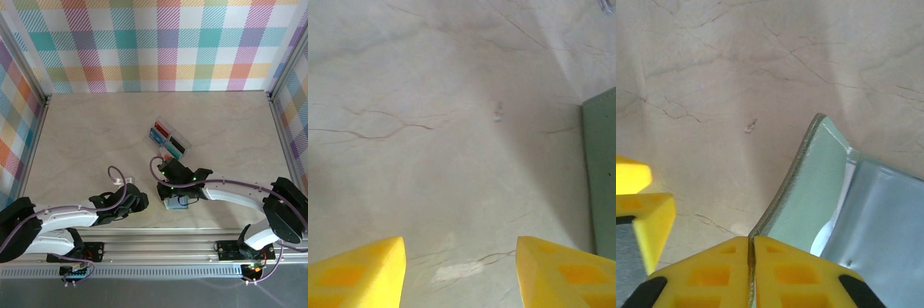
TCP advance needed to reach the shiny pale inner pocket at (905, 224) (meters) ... 0.029
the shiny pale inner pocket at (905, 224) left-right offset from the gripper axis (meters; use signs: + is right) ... +0.077
